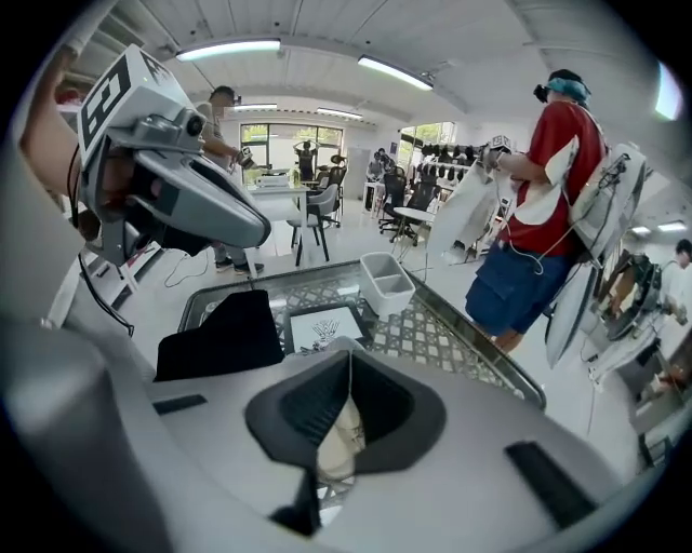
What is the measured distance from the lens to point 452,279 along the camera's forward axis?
177.6cm

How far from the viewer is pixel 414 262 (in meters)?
1.982

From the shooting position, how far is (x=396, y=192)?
257.8cm

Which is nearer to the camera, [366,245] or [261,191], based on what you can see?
[261,191]

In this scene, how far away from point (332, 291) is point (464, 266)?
7.769ft

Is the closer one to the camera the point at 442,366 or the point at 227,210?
the point at 227,210

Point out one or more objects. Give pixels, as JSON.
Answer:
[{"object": "case", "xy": [344, 439]}]

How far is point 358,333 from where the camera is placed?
0.287 metres

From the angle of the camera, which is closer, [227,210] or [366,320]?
[227,210]

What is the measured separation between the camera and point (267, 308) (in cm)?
28.7

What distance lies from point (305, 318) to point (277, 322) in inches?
2.53

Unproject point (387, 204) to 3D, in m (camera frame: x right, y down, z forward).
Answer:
(0.626, -1.186, 2.719)

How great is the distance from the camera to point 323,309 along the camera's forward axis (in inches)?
12.91

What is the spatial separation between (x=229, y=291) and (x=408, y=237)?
8.989ft

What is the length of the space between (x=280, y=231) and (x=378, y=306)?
2.545 metres

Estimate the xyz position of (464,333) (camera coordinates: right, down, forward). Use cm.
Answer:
(25.6, 14.1, 31.5)

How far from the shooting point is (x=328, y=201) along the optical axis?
4.749 ft

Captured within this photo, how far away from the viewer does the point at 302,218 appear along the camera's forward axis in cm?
128.8
